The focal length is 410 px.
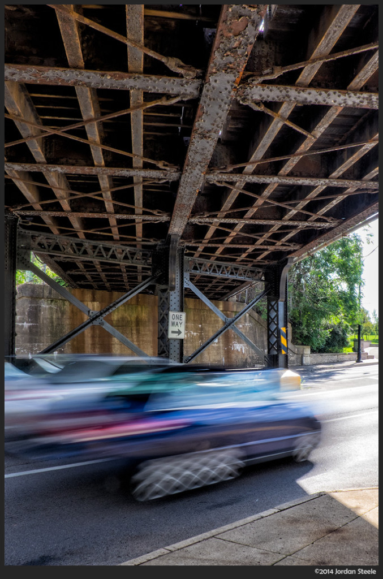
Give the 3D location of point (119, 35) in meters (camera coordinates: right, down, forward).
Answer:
(-0.77, -2.69, 4.36)

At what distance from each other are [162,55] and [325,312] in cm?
2652

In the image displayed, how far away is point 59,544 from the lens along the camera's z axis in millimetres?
3611

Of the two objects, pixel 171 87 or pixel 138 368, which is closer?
pixel 171 87

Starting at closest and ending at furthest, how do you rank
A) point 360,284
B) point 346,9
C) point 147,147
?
point 346,9
point 147,147
point 360,284

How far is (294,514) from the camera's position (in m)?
3.92

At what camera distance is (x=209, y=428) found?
5.20 metres

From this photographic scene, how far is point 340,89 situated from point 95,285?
68.0ft

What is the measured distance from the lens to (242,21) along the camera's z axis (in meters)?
4.00

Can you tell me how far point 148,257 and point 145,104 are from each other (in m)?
9.88

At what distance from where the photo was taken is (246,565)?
298 centimetres

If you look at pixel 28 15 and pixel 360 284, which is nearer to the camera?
pixel 28 15

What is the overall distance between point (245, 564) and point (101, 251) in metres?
13.0

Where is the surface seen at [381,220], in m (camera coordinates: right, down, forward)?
(1.48, -0.53, 3.20)

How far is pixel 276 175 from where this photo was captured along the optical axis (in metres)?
8.19

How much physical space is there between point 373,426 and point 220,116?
680 centimetres

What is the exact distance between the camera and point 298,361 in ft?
98.0

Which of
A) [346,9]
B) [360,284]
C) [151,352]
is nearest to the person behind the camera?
[346,9]

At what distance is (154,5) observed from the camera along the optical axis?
15.0ft

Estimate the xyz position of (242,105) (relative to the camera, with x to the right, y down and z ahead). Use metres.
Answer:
(0.83, -2.98, 6.67)

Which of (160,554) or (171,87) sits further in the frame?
(171,87)

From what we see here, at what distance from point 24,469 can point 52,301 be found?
54.8 ft

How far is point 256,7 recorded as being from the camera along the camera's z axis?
3.88 meters
